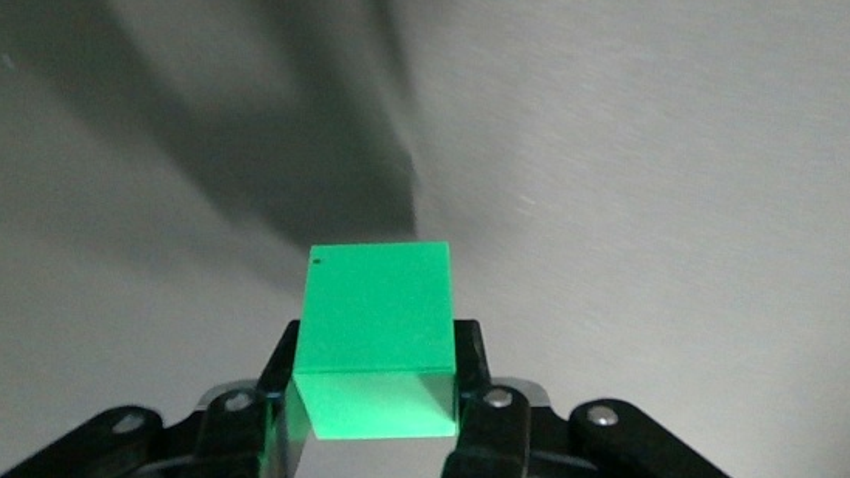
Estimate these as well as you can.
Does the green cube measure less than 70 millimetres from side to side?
Yep.
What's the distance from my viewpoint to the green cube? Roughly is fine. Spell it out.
One hundred twenty-eight millimetres.
